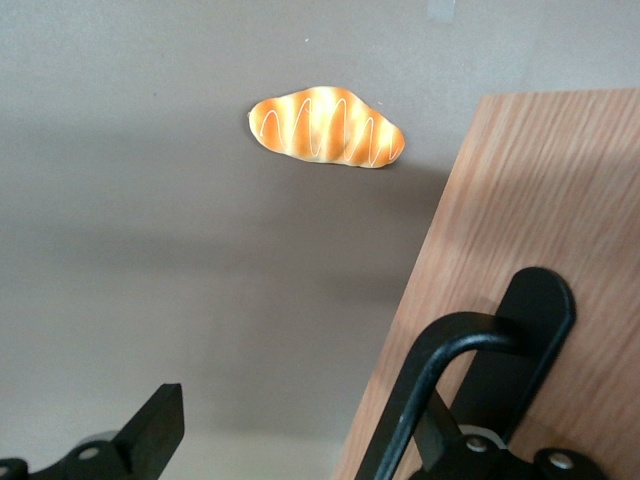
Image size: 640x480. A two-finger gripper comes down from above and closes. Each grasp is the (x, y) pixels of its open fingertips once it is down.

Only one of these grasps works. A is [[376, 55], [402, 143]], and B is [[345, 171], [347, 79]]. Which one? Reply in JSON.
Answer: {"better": "B", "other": "finger_hits_object"}

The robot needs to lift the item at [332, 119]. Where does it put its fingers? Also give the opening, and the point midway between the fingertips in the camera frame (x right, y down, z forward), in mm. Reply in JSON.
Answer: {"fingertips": [[323, 172], [336, 74]], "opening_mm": 83, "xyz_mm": [6, -105, 339]}

